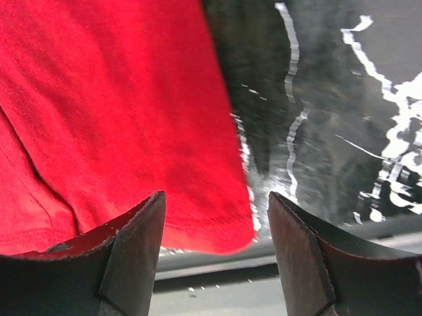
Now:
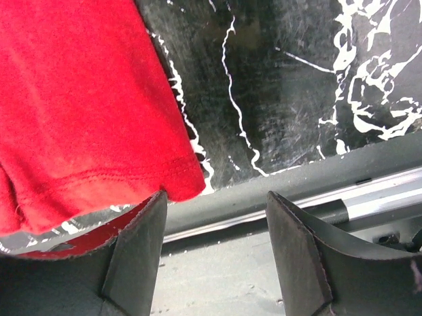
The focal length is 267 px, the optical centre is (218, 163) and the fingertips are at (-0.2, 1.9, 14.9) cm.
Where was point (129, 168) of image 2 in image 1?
[187, 220]
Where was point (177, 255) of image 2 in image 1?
[209, 288]
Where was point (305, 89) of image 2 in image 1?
[355, 168]
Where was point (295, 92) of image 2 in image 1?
[346, 170]
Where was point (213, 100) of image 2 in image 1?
[273, 170]
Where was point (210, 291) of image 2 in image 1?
out of view
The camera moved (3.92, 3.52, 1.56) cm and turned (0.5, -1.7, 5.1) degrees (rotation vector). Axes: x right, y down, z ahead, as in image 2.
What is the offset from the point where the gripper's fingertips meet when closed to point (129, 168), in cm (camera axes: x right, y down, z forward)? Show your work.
Match in image 1: (187, 220)
Lens distortion: small
With the camera's turn undone = (187, 220) rotated by (-0.5, 1.7, -5.1) degrees = (200, 224)
Shift in x = 200 − 129 = 71 px
Pixels from centre = 200 − 218 = -18 px
Depth = (focal length × move right − pixels from centre × move ahead) / shift = (267 × 3.92 − (-18) × 1.56) / 71 = (1046.64 − (-28.08)) / 71 = 1074.72 / 71 = 15.1 cm
Right of the camera = (x − centre x) × depth / focal length = (129 − 218) × 15.1 / 267 = -5.0 cm
Down from the camera = (y − centre y) × depth / focal length = (168 − 163) × 15.1 / 267 = 0.3 cm
Offset = (right, down, depth) − fingertips = (-5.0, 0.3, 15.1) − (-0.2, 1.9, 14.9) = (-4.8, -1.6, 0.2) cm
Is that point where the fingertips would close? maybe
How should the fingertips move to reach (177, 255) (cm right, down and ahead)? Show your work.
Match in image 1: (209, 288)
Lens distortion: small
With the camera's turn undone = (209, 288) rotated by (-0.5, 1.7, -5.1) degrees = (228, 291)
Shift in x = 228 − 177 = 51 px
Pixels from centre = 228 − 218 = 10 px
Depth = (focal length × move right − pixels from centre × move ahead) / shift = (267 × 3.92 − 10 × 1.56) / 51 = (1046.64 − 15.6) / 51 = 1031.04 / 51 = 20.2 cm
Right of the camera = (x − centre x) × depth / focal length = (177 − 218) × 20.2 / 267 = -3.1 cm
Down from the camera = (y − centre y) × depth / focal length = (255 − 163) × 20.2 / 267 = 7.0 cm
Offset = (right, down, depth) − fingertips = (-3.1, 7.0, 20.2) − (-0.2, 1.9, 14.9) = (-2.9, 5.1, 5.3) cm
Is that point where the fingertips would close? no
